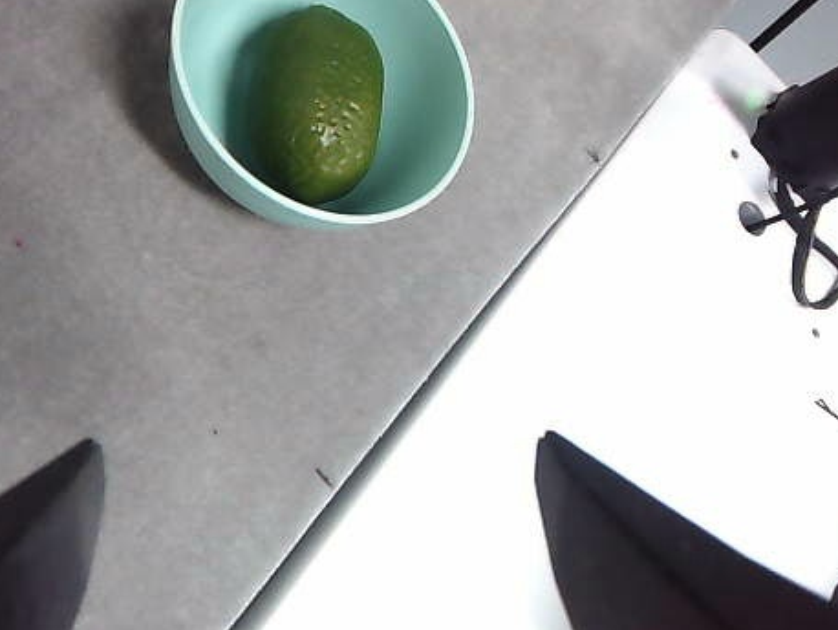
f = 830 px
What's the spacing between the jaw tips and the avocado in cm? Format: JSON Answer: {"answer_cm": 20.1}
sideways offset the bowl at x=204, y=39 vs gripper
In cm, please. Format: JSON Use signs: + is left. Answer: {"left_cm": 4.8}
How much does the wrist need to advance for the fingertips to be even with the bowl in cm? Format: JSON Answer: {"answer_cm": 23.1}
